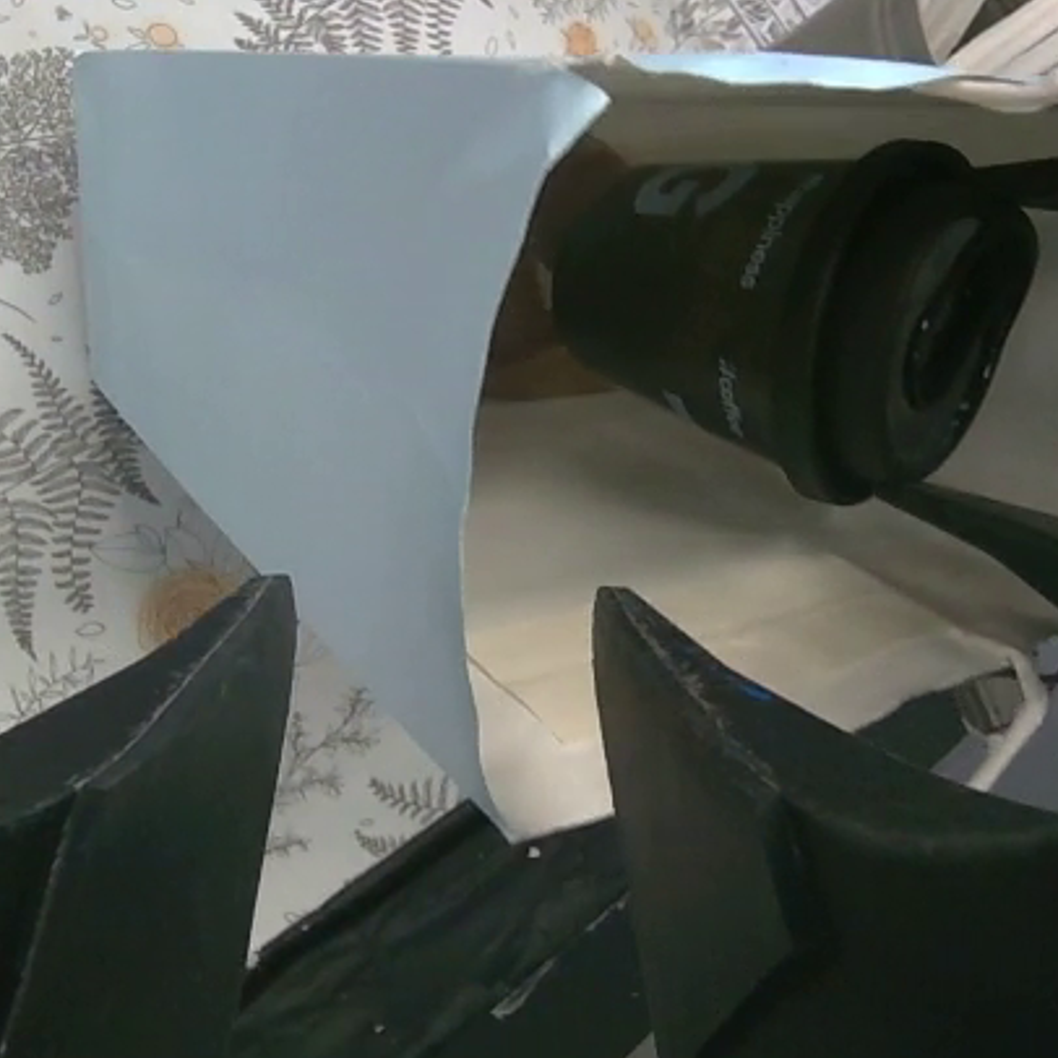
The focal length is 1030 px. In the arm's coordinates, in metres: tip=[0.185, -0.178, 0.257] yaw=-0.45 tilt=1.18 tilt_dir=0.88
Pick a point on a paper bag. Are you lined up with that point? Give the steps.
Paper bag: at (303, 222)
Spot straight below the gripper: (94, 670)
Offset right in the image ~ -0.012 m (measured parallel to the ground, though from here the point appears right of the landing spot)
Offset up in the image ~ 0.072 m
Image right, in the arm's axes = (cos(yaw), sin(yaw)) = (cos(-0.45), sin(-0.45)) = (0.900, -0.435)
Image up, in the arm's axes = (-sin(yaw), cos(yaw)) = (0.435, 0.900)
Move = offset right * image right + offset up * image up = -0.012 * (0.900, -0.435) + 0.072 * (0.435, 0.900) = (0.021, 0.070) m
Target = tip + move = (0.185, -0.178) + (0.021, 0.070) = (0.206, -0.108) m
Length of the move = sqrt(0.021**2 + 0.070**2) = 0.073 m
Lined up (within 0.02 m)? 0.073 >= 0.02, so no
